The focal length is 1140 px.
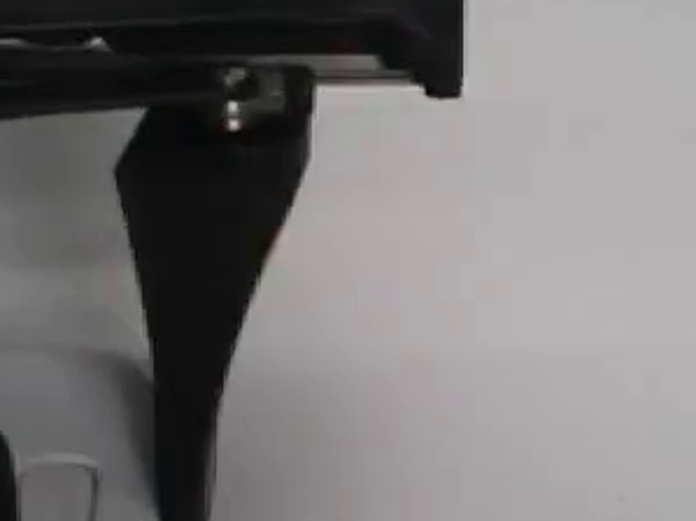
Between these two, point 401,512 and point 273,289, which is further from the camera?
point 273,289

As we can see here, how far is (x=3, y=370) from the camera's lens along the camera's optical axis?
0.198m

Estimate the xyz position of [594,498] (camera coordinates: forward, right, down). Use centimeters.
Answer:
(22.0, 4.7, 4.6)

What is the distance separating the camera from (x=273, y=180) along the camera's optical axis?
15.3cm

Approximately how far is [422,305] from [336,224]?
27mm

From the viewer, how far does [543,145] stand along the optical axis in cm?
26.7

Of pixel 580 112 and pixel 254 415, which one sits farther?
pixel 580 112

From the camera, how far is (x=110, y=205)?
246mm

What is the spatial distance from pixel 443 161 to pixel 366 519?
8.8 centimetres

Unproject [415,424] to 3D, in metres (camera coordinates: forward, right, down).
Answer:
(0.225, 0.013, 0.032)

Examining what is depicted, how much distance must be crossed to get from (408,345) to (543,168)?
5.8cm

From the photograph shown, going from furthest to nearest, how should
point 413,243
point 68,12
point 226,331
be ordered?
point 413,243, point 226,331, point 68,12

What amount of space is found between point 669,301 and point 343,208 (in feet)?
0.240

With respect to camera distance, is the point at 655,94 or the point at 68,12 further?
the point at 655,94

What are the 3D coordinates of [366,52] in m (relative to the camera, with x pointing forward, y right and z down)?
(0.156, 0.003, -0.028)

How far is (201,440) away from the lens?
0.588ft

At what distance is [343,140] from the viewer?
26.3 centimetres

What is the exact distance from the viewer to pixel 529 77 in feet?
0.915

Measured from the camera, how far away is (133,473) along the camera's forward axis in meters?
0.190

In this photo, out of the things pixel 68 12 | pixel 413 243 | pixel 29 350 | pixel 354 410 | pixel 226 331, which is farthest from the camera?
pixel 413 243

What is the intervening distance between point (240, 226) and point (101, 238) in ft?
0.310

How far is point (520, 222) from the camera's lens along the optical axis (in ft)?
0.835
